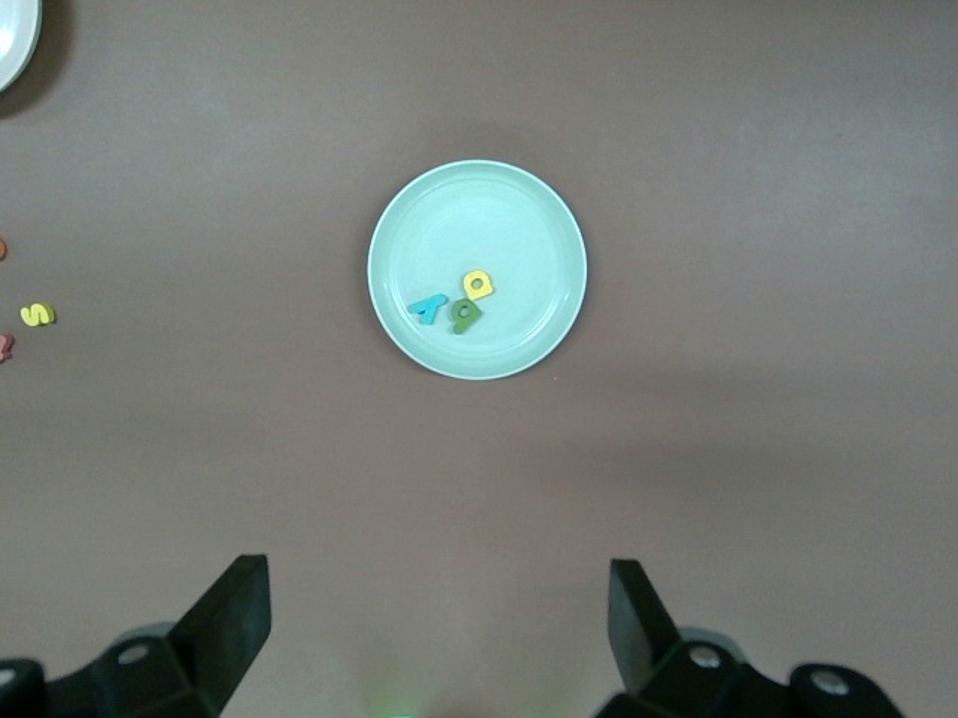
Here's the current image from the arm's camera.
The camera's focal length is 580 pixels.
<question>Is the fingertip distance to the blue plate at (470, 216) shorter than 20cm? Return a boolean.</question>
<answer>false</answer>
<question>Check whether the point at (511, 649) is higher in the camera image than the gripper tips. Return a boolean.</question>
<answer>false</answer>
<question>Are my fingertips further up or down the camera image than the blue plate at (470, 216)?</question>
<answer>down</answer>
